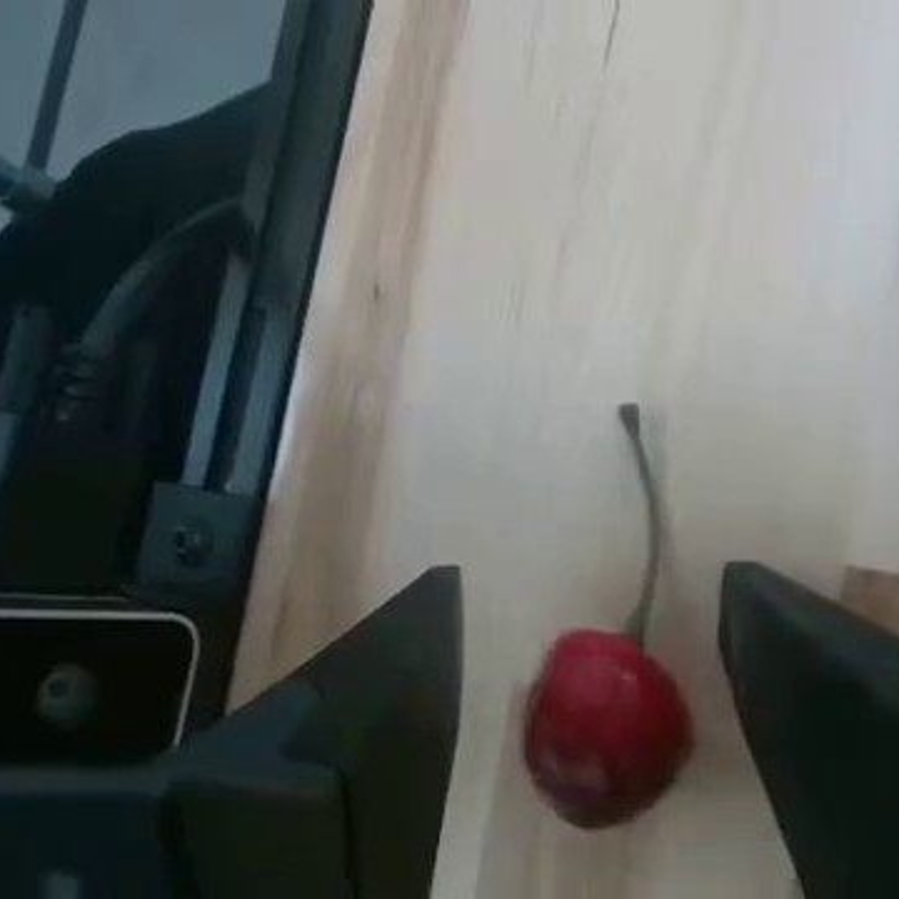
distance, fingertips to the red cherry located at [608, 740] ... 2.1 centimeters
